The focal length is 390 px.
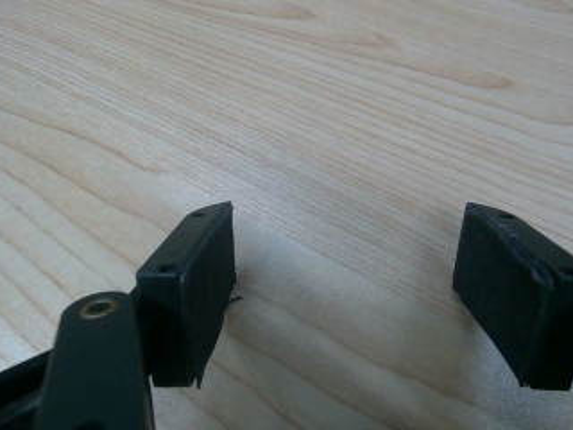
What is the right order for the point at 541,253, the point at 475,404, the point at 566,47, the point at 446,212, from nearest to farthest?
the point at 541,253, the point at 475,404, the point at 446,212, the point at 566,47

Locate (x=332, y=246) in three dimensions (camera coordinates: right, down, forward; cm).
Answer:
(1.3, 0.9, 11.1)

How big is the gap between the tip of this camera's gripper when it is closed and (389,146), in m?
0.038

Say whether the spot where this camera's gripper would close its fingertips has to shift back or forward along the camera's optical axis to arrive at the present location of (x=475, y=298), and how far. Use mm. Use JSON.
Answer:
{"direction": "back", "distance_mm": 28}

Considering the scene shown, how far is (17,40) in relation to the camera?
164 mm

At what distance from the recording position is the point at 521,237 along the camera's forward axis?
7.0cm

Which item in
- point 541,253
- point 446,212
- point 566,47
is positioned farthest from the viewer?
point 566,47

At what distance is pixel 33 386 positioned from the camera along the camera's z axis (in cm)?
6.4

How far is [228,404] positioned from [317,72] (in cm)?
11.5

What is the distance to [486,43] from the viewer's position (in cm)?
15.0

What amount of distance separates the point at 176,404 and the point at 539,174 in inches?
4.87

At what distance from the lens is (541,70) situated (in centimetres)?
14.1

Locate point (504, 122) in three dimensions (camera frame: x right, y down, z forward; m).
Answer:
(0.075, -0.032, 0.129)

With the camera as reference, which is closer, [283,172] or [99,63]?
[283,172]

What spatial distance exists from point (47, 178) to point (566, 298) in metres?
0.142

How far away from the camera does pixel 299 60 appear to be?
0.492 feet

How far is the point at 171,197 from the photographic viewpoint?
123 millimetres

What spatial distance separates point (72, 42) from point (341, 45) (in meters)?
0.109

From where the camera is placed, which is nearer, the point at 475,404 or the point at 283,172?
the point at 475,404

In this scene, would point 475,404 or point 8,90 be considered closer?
point 475,404

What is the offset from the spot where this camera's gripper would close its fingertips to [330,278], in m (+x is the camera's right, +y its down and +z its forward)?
(-0.003, 0.011, -0.005)

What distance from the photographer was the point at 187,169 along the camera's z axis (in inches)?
5.02

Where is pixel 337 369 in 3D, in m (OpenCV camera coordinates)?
(0.013, 0.038, 0.095)

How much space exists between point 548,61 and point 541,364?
129 mm

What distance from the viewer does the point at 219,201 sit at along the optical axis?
12.1cm

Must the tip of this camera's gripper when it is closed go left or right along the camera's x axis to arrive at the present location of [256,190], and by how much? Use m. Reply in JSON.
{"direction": "left", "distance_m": 0.024}

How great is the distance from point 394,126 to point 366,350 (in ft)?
0.246
